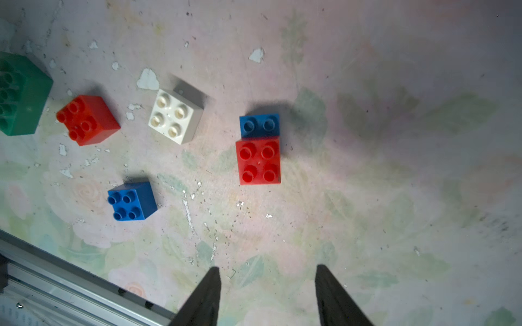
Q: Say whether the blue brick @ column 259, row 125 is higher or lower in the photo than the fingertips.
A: Higher
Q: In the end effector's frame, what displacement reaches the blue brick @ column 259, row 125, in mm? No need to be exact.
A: left 3, up 50, forward 84
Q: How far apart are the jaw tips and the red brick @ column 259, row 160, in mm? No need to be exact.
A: 69
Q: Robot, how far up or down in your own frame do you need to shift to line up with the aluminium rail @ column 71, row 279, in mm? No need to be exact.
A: down 154
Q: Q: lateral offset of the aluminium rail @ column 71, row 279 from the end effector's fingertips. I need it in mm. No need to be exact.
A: left 265
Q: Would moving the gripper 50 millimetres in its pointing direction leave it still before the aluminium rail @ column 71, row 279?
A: Yes
